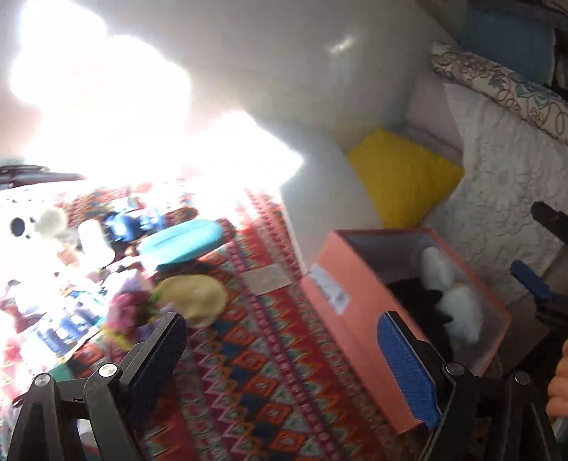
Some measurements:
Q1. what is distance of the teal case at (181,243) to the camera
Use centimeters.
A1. 31.4

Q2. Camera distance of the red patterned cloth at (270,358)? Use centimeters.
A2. 25.0

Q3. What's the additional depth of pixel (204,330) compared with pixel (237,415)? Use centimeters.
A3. 7.0

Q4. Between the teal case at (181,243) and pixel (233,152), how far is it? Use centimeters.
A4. 31.6

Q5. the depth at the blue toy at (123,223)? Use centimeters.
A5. 29.2

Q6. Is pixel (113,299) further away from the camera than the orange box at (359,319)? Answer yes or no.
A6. No.

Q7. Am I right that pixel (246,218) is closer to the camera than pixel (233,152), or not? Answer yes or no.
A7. Yes.

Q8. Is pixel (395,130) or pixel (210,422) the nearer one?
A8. pixel (210,422)

